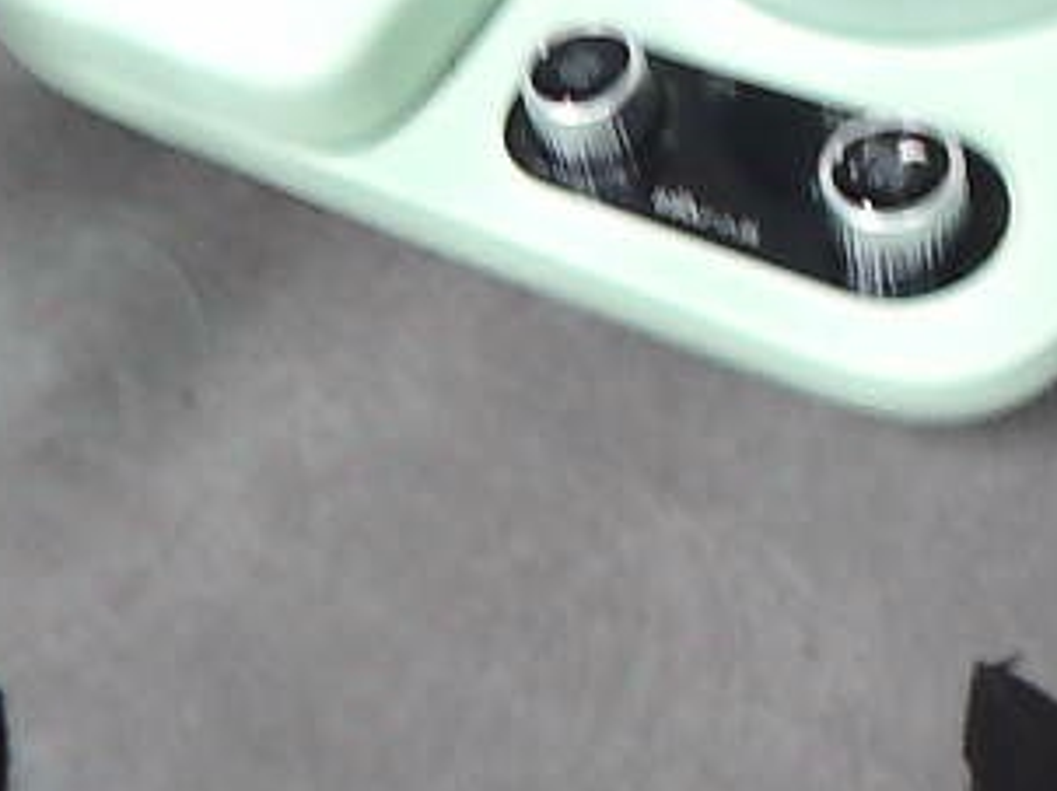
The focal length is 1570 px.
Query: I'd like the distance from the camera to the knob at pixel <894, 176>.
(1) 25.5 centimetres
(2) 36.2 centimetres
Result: (2) 36.2 centimetres
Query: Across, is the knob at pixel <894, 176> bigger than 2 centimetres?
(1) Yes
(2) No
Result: (1) Yes
